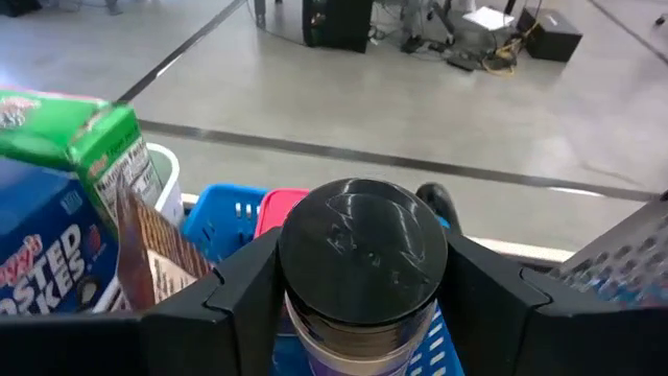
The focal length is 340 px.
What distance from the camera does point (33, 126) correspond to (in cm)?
13.0

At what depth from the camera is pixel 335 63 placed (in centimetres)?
230.6

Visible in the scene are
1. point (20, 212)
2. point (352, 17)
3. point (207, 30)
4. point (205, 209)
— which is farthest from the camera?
point (207, 30)

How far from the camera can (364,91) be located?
207.2 cm

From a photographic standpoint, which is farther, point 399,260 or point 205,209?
point 205,209

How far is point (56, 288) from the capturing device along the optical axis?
0.406 ft

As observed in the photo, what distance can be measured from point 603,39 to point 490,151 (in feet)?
7.33

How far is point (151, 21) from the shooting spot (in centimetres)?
257.8

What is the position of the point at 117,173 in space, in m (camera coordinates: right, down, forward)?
(-0.095, -0.005, 0.148)

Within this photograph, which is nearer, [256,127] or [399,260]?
[399,260]

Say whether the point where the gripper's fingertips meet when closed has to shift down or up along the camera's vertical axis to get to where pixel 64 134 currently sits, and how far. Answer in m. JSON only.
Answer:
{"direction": "up", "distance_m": 0.038}

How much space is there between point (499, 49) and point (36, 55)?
314.8cm

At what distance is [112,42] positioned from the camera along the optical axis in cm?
229.7

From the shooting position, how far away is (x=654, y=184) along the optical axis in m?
1.63

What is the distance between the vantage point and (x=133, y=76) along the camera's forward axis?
2.00 meters

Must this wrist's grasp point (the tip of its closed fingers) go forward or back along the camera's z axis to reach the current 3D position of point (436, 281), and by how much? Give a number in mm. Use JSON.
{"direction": "back", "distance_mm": 28}

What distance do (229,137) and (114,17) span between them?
6.038 feet

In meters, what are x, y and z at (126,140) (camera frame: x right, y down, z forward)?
(-0.093, -0.020, 0.153)

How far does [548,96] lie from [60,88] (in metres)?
2.94

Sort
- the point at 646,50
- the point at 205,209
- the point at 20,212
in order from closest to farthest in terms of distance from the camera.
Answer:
the point at 20,212
the point at 205,209
the point at 646,50

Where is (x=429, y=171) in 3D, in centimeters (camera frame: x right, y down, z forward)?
(45.9, -6.3, 160.4)

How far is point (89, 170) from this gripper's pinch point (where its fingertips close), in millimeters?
112

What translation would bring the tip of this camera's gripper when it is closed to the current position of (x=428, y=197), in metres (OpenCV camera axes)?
(0.061, -0.009, 0.144)

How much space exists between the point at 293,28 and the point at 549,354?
113.43 inches

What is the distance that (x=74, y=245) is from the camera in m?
0.13

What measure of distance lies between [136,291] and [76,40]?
115.99 inches

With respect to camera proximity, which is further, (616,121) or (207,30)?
(207,30)
